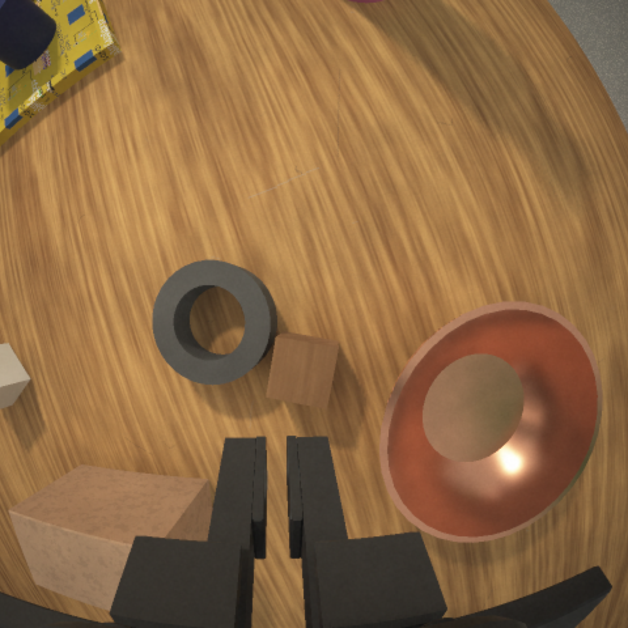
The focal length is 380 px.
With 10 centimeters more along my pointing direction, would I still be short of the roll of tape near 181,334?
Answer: no
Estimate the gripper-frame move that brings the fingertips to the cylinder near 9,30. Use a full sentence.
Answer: For the tool tip to get to the cylinder near 9,30, move it 17.0 centimeters to the left, 18.6 centimeters up and 13.0 centimeters forward.
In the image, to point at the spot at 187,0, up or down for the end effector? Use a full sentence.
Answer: In my own camera frame, to point at the spot at 187,0 I have to go up.
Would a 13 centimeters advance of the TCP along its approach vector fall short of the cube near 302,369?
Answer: no
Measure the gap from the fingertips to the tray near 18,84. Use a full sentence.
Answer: The tray near 18,84 is located 28.9 centimeters from the end effector's fingertips.
